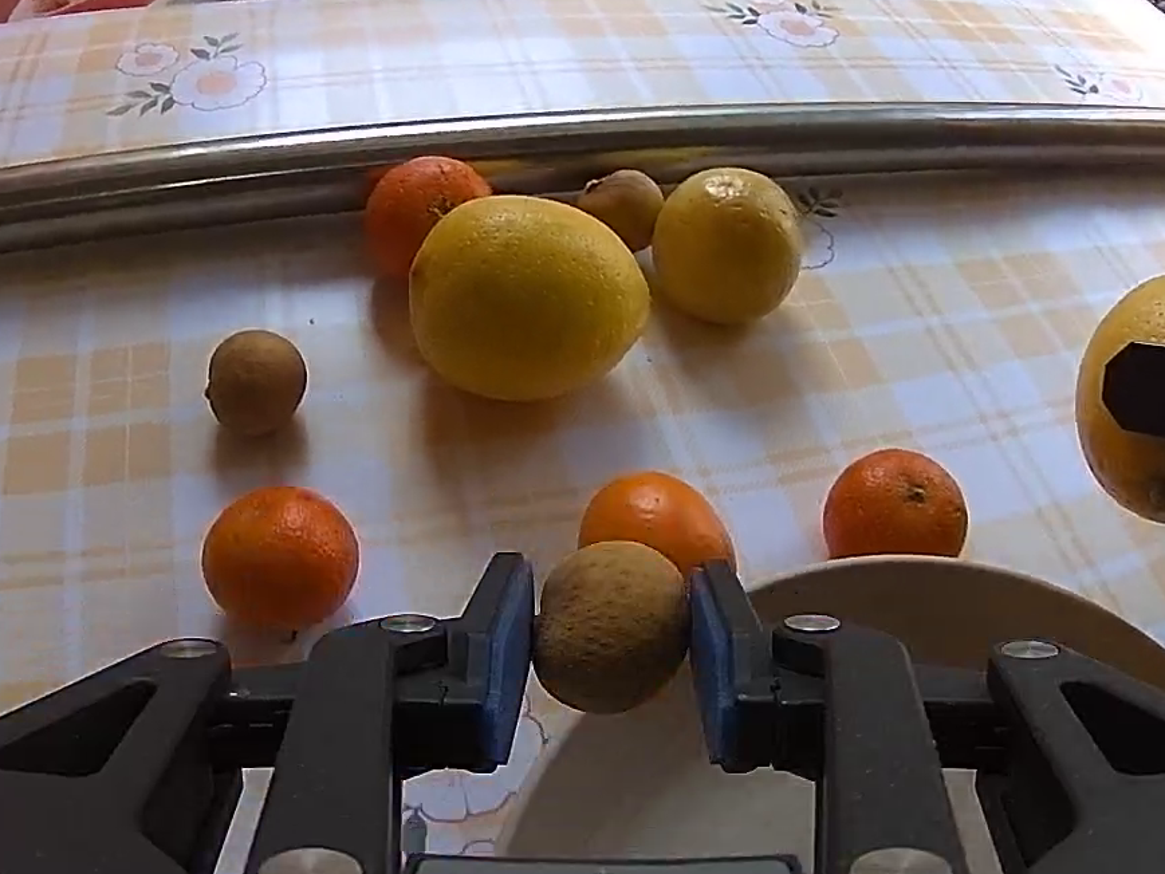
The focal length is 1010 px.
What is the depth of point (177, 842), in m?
0.070
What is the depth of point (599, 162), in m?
0.329
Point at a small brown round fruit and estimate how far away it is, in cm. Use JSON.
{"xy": [611, 623], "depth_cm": 13.4}
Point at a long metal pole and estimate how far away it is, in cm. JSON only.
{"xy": [217, 182], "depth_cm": 29.3}
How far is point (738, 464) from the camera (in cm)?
27.6
